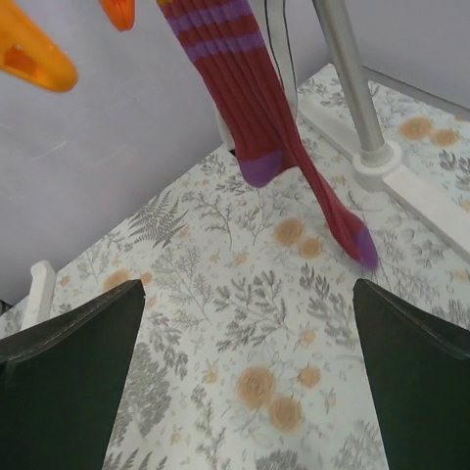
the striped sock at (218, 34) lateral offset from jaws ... left 1.9 centimeters
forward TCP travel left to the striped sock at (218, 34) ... 16.5 centimeters
